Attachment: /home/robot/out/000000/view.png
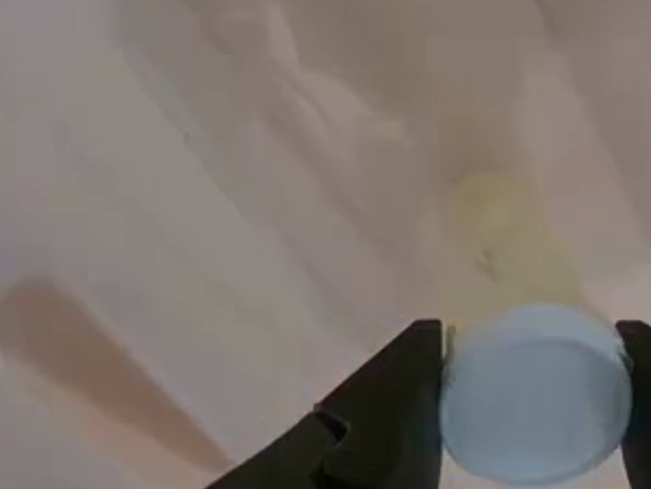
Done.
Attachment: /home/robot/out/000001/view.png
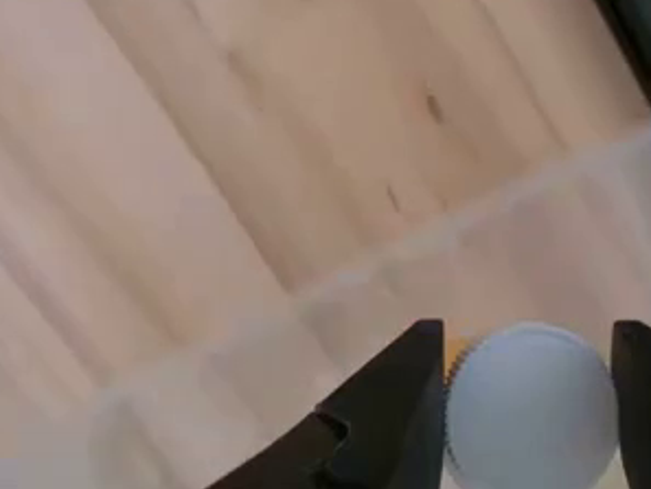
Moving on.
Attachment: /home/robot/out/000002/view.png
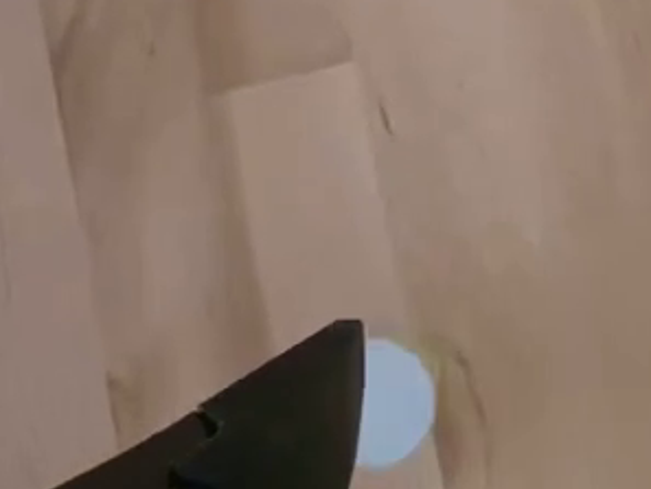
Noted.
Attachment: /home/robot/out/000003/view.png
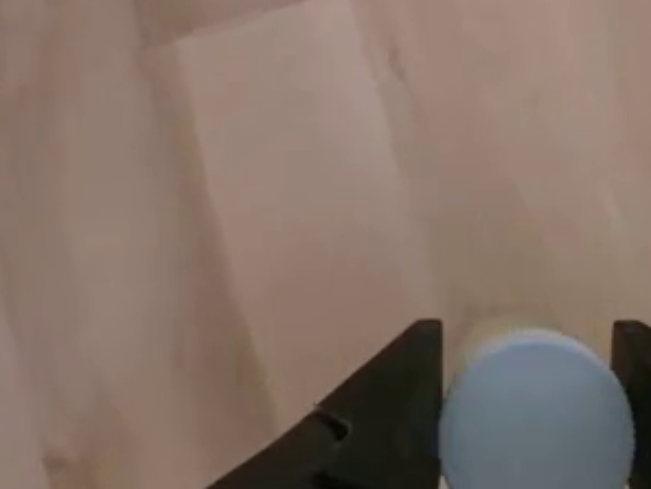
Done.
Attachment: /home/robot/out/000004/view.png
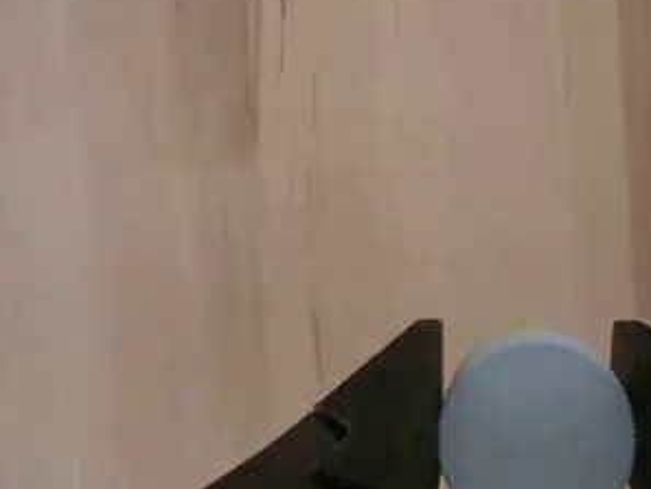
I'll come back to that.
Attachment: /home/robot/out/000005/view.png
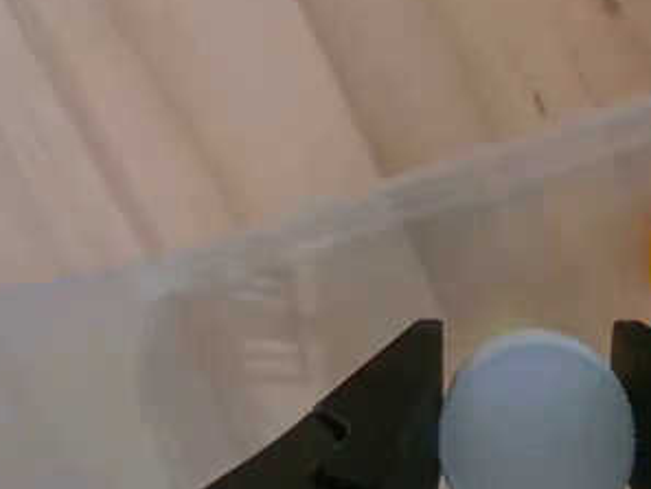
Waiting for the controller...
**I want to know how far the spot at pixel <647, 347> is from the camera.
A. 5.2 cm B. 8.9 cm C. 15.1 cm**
B.

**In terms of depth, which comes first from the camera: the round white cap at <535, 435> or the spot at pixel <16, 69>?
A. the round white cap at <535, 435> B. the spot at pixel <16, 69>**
A.

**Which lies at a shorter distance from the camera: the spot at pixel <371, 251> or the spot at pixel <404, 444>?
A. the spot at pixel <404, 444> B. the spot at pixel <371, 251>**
A.

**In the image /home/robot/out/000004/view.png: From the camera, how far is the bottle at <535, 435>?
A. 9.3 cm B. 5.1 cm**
A.

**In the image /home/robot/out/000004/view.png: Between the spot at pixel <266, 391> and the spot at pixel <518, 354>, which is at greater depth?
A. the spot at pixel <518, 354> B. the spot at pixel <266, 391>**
B.

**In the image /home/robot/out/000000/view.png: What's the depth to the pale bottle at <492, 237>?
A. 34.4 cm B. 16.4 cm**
B.

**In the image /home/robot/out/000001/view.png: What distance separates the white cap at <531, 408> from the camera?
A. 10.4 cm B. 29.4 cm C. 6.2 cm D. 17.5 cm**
A.

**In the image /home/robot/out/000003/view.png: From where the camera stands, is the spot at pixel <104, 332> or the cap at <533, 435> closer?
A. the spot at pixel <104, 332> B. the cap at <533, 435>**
B.

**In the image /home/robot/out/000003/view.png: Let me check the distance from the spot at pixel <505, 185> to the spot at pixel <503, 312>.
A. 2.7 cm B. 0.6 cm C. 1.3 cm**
A.

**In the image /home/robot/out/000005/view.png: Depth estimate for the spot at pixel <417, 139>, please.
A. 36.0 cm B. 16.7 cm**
B.

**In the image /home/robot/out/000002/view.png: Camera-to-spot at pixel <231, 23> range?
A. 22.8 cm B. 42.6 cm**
A.

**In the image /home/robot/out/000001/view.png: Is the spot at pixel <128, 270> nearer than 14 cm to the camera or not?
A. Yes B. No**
B.

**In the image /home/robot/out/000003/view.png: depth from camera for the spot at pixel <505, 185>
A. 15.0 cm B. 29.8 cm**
A.

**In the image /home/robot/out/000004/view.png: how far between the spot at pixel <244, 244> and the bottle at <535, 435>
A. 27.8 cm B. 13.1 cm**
B.

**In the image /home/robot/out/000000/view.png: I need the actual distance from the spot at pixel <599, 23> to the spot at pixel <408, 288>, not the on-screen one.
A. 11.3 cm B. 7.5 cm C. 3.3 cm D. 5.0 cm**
B.

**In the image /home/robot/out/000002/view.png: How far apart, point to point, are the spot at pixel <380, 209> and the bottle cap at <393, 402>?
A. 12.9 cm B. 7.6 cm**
B.

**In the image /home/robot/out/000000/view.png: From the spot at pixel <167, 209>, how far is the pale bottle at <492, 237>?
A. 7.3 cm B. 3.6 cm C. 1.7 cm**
A.

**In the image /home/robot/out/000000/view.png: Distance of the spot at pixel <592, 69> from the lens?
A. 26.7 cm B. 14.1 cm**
B.

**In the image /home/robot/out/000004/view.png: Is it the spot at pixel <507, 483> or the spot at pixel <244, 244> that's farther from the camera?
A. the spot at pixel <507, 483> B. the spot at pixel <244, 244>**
B.

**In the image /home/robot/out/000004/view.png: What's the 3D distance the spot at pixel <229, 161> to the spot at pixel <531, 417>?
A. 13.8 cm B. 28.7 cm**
A.

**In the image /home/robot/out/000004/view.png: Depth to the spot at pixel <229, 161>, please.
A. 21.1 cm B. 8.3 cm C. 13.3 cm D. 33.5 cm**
A.

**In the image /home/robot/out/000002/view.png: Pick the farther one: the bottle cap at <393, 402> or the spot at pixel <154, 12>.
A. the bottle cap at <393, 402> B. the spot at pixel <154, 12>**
B.

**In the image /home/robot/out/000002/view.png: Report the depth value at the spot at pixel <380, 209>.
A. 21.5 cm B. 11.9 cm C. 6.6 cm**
A.

